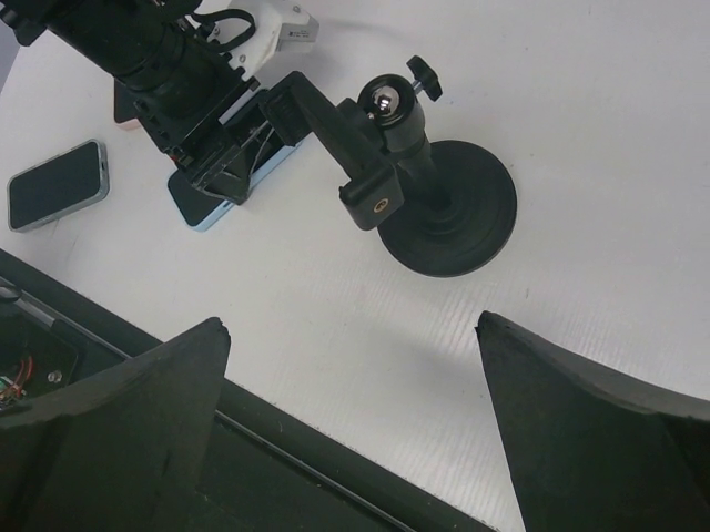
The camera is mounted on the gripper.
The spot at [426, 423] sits thirty-four centimetres from the camera.
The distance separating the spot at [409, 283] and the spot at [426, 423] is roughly eleven centimetres.
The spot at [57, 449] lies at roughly six centimetres from the camera.
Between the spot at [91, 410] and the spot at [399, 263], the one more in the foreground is the spot at [91, 410].
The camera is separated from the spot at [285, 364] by thirty-eight centimetres.
